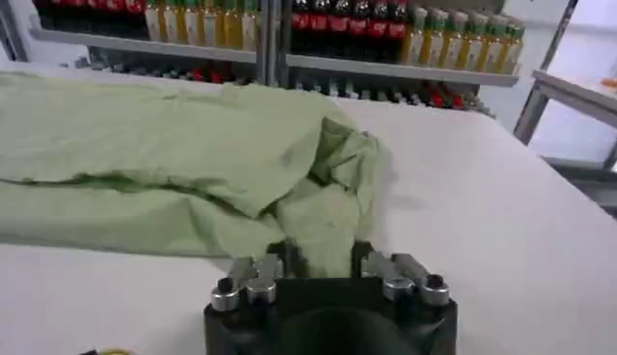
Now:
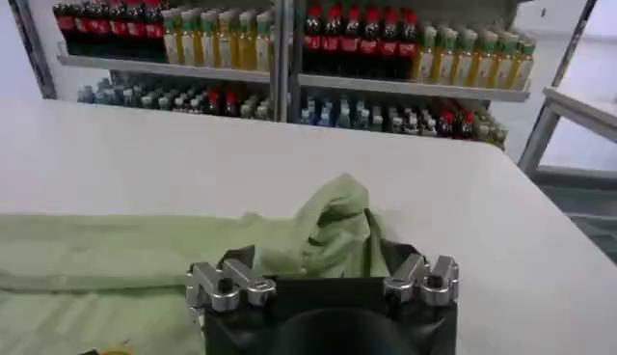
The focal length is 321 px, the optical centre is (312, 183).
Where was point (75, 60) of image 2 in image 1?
[50, 35]
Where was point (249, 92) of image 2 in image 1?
[235, 74]
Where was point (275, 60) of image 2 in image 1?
[262, 38]
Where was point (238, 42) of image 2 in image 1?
[224, 20]
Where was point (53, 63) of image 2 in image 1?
[26, 37]
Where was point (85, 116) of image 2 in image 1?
[53, 78]
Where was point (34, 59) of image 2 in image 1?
[4, 33]
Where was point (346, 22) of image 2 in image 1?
[335, 1]
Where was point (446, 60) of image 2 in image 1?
[437, 42]
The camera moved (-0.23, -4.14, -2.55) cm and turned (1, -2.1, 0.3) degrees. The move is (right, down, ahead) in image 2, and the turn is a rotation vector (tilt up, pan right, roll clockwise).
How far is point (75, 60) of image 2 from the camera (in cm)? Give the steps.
In image 1: (50, 35)
Lens distortion: small
Corrected for the turn = (50, 35) rotated by (-1, 2.1, -0.3) degrees = (70, 47)
Disparity in y = 47 − 60 = -13 px
Pixels from centre = 47 − 183 = -136 px
Depth = (focal length × move down − pixels from centre × move ahead) ÷ disparity = (321 × (-4.14) − (-136) × (-2.55)) ÷ (-13) = (-1328.94 − 346.8) ÷ (-13) = -1675.74 ÷ (-13) = 128.9 cm
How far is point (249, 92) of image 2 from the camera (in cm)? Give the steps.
In image 1: (235, 74)
Lens distortion: small
Corrected for the turn = (235, 74) rotated by (-1, 2.1, -0.3) degrees = (247, 81)
Disparity in y = 81 − 92 = -11 px
Pixels from centre = 81 − 183 = -102 px
Depth = (focal length × move down − pixels from centre × move ahead) ÷ disparity = (321 × (-4.14) − (-102) × (-2.55)) ÷ (-11) = (-1328.94 − 260.1) ÷ (-11) = -1589.04 ÷ (-11) = 144.5 cm
